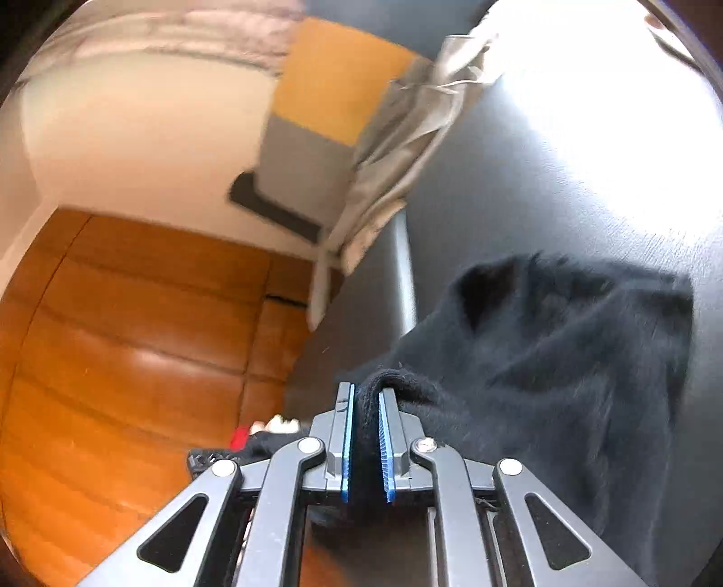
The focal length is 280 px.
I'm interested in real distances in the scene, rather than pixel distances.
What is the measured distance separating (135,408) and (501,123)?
1393 millimetres

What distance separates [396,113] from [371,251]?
0.43 meters

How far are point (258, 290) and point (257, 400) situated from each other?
22.33 inches

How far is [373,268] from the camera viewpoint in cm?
41.3

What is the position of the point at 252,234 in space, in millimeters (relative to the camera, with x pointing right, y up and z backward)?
(-600, 465, -1439)

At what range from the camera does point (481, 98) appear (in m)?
0.23

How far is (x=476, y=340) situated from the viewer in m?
0.17

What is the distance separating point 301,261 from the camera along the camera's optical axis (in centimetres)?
157.6

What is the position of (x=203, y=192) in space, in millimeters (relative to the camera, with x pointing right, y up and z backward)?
(-787, 629, -1146)

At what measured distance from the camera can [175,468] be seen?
81.8 centimetres

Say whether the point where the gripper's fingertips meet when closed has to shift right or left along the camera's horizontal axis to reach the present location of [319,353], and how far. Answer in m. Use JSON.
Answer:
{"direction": "left", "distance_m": 0.090}

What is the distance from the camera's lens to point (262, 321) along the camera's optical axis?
4.274 ft

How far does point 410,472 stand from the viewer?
0.226 ft

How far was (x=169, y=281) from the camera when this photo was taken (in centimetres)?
117.6

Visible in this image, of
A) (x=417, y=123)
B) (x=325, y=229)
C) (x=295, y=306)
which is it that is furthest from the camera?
(x=295, y=306)

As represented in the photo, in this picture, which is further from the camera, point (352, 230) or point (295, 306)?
point (295, 306)

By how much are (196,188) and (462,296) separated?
4.729 feet

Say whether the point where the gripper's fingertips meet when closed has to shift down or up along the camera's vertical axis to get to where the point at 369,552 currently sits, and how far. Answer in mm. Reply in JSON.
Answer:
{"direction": "down", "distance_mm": 218}

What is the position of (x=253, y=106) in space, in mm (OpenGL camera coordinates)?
(-424, 838, -818)

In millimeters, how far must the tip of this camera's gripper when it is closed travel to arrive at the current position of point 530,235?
148

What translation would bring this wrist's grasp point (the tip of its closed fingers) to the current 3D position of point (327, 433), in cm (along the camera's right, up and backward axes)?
(-1.2, -0.2, 4.4)

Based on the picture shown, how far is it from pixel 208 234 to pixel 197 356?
74.0 cm

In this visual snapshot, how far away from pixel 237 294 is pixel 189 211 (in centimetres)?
56.2

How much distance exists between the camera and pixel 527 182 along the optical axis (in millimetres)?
163

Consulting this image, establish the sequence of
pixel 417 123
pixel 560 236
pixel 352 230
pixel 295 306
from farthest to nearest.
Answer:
pixel 295 306 → pixel 352 230 → pixel 417 123 → pixel 560 236

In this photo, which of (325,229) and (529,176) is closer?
(529,176)

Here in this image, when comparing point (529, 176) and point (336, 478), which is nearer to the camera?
point (336, 478)
